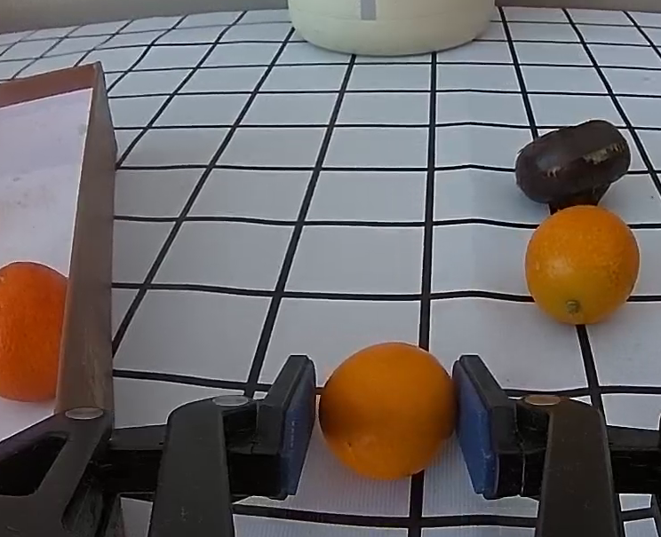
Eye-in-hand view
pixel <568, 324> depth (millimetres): 185
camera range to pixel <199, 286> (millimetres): 216
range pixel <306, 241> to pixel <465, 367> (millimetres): 109
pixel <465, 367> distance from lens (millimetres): 132
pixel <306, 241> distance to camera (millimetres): 231
